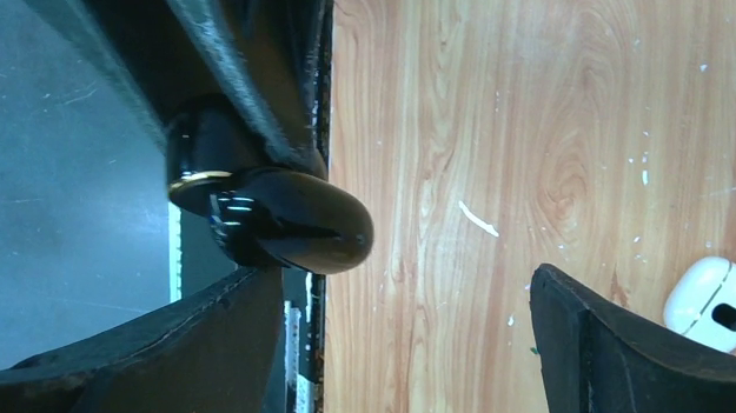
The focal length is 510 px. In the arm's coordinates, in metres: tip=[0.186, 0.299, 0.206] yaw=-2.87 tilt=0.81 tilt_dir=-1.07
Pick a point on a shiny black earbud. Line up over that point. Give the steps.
Shiny black earbud: pixel (286, 220)
Where the gripper would land: (488, 209)
Gap right in the picture ≈ -0.018 m
Gap up in the picture ≈ 0.018 m (measured in the arm's xy plane; from this camera angle, the point appears below the landing spot)
Picture right, in the arm's axes = (cos(yaw), sin(yaw)) = (cos(-2.87), sin(-2.87)) = (-0.963, -0.268)
Picture up, in the arm's axes = (-sin(yaw), cos(yaw)) = (0.268, -0.963)
Move = gap right × picture right + gap up × picture up = -0.018 × (-0.963, -0.268) + 0.018 × (0.268, -0.963) = (0.022, -0.013) m
Target = tip + move = (0.186, 0.299) + (0.022, -0.013) = (0.208, 0.286) m
Distance to move = √(0.022² + (-0.013)²) = 0.026 m
Already lined up (within 0.02 m)? 0.026 ≥ 0.02, so no
